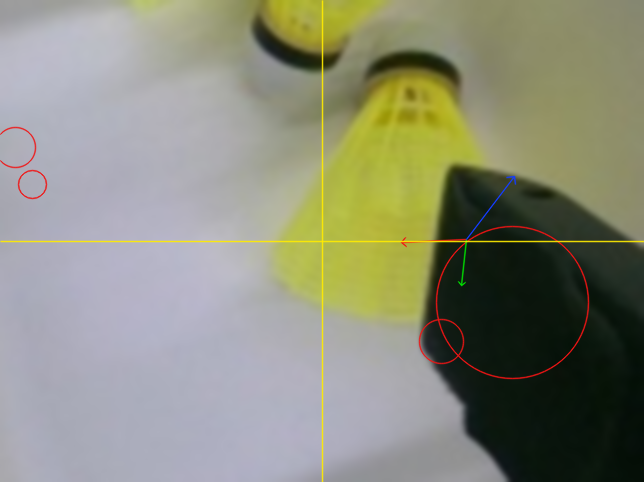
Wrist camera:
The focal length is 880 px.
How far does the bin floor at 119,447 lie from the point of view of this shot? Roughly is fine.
24 centimeters.
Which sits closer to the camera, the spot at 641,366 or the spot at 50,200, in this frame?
The spot at 641,366.
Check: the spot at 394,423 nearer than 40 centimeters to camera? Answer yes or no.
Yes.
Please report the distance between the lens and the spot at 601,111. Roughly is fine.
23 centimeters.
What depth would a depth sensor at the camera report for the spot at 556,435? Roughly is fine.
9 centimeters.
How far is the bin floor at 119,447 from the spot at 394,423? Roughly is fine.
8 centimeters.
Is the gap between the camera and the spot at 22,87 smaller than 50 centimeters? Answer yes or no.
Yes.
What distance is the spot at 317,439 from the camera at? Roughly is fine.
26 centimeters.
